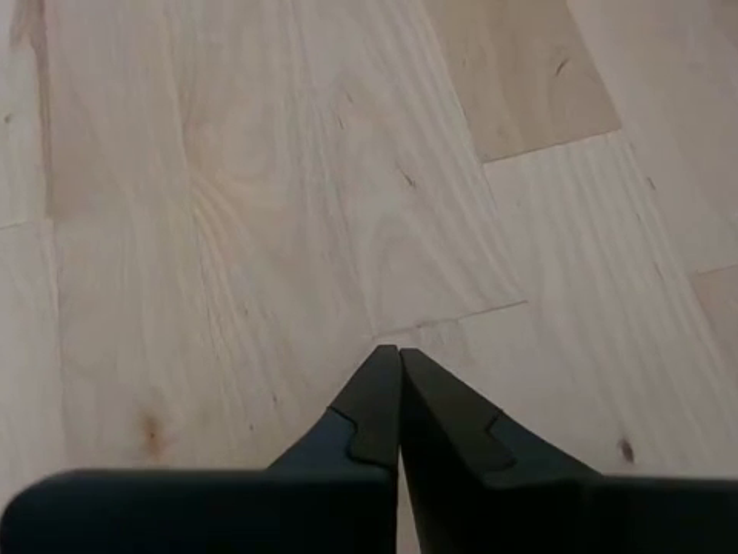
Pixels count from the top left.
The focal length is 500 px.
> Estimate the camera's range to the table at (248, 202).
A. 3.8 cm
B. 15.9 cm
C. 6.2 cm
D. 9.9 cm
B
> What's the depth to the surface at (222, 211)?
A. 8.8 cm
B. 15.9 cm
B
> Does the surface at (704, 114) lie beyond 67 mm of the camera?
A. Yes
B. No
A
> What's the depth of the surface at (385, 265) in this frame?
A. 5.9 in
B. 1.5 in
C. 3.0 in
A
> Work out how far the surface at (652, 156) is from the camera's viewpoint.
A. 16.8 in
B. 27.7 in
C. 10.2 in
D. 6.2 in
D
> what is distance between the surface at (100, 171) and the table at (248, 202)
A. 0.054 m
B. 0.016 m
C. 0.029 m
A
